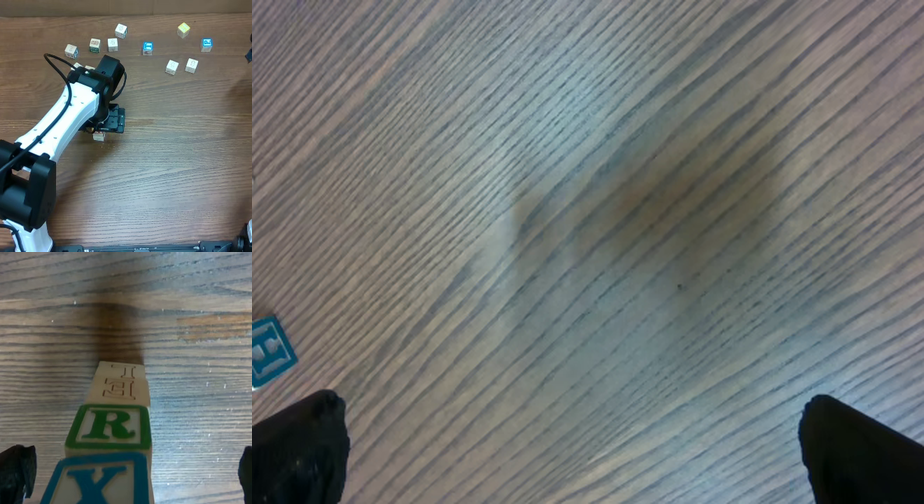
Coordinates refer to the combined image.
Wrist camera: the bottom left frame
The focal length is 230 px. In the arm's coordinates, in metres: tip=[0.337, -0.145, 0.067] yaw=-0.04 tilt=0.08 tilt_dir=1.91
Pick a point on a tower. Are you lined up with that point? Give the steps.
Tower: at (113, 435)
Going straight down, the gripper lands at: (130, 386)
Offset right in the picture ~ -0.004 m
Offset up in the picture ~ 0.017 m (measured parallel to the ground, though from here the point appears below the landing spot)
Picture right, in the arm's axes = (cos(yaw), sin(yaw)) = (cos(-0.04), sin(-0.04)) = (0.999, -0.040)
Picture up, in the arm's axes = (-sin(yaw), cos(yaw)) = (0.040, 0.999)
Move = offset right * picture right + offset up * picture up = -0.004 * (0.999, -0.040) + 0.017 * (0.040, 0.999) = (-0.003, 0.017) m
Goal = tip + move = (0.337, -0.145) + (-0.003, 0.017) = (0.334, -0.128) m
Length of the move = sqrt((-0.003)**2 + 0.017**2) = 0.017 m
Lined up (within 0.02 m)? 0.017 < 0.02, so yes
